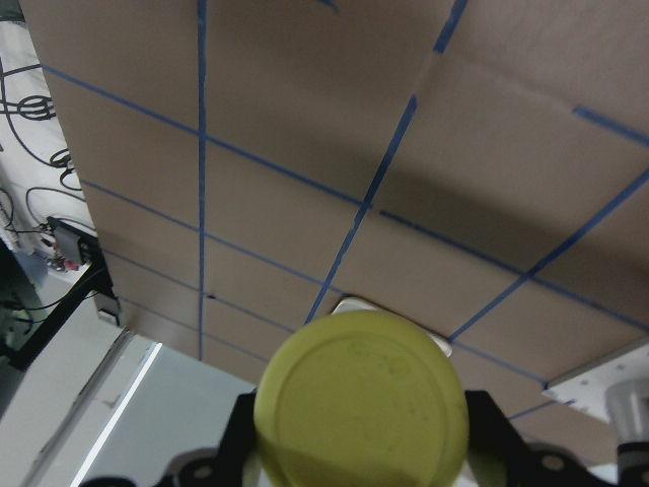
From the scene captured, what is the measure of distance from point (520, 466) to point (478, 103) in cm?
41.2

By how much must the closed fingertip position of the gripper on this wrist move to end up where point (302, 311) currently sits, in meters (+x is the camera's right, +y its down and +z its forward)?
(-0.059, 0.078, 0.777)

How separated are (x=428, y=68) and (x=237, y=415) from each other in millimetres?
400

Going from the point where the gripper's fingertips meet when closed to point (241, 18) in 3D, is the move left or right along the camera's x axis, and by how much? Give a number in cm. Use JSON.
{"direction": "left", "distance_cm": 9.7}

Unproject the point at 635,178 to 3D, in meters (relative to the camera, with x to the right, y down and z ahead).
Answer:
(0.307, -0.065, 0.468)

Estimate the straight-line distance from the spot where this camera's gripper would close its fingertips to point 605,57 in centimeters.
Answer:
38.3

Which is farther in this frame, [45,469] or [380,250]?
[45,469]

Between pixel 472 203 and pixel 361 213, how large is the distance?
0.494 ft

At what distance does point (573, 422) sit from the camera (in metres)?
0.930

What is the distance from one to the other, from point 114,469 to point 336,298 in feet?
6.518

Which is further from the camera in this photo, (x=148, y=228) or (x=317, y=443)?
(x=148, y=228)

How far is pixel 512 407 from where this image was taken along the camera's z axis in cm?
96.4

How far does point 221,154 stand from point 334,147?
0.171m

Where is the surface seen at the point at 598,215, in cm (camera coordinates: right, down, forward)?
(30.0, -3.1, 52.0)

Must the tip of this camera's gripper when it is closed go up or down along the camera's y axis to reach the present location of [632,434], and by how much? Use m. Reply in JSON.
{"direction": "down", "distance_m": 0.227}

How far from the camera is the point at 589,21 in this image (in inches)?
14.69

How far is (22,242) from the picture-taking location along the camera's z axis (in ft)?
4.413

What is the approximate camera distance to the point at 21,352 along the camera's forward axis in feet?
3.562

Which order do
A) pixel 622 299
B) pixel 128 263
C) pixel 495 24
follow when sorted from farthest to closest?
pixel 128 263, pixel 622 299, pixel 495 24

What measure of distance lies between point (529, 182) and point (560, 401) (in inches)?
20.85

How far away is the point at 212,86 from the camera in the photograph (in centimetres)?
55.5

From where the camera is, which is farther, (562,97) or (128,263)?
(128,263)

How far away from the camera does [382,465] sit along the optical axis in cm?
12.7

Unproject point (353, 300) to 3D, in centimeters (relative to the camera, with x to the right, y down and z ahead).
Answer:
(4.7, 10.0, 82.5)

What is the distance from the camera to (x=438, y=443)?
4.99 inches

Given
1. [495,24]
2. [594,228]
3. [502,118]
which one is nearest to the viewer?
[495,24]

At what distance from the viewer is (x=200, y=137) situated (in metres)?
0.631
